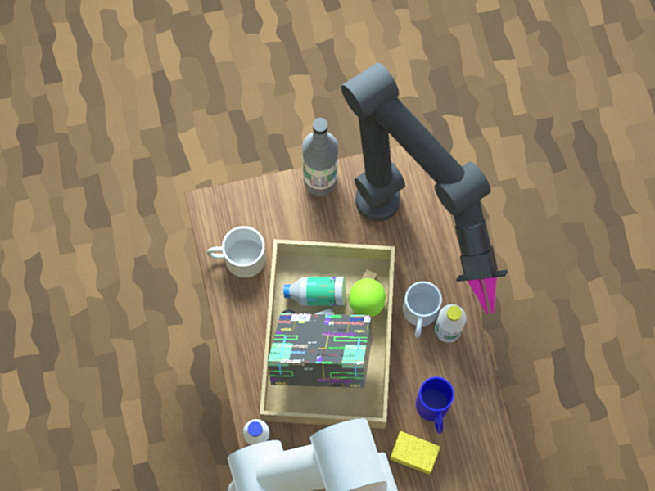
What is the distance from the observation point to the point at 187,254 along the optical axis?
11.217 feet

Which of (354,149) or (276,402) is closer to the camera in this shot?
(276,402)

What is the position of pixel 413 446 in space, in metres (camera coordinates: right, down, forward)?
(0.178, 0.415, 2.560)

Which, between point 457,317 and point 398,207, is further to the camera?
point 398,207

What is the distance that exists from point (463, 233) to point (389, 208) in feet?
1.079

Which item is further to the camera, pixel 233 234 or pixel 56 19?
pixel 56 19

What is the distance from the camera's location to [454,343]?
8.772 ft

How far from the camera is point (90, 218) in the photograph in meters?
3.451

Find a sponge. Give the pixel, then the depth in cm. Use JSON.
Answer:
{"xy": [414, 452], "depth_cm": 255.6}

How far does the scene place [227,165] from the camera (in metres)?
3.505

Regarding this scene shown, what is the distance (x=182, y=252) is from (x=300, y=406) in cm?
92.4

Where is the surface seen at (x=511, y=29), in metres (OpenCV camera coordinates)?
(0.541, -0.637, 3.650)

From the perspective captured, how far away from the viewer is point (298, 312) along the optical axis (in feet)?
8.830

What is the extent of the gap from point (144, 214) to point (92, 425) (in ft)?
1.975

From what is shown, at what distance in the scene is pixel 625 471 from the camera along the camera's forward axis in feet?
10.604

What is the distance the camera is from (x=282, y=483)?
2.068 metres

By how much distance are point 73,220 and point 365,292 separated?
1155mm

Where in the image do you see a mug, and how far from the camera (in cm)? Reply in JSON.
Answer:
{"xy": [435, 400], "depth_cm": 262.9}

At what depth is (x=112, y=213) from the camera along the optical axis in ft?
11.338
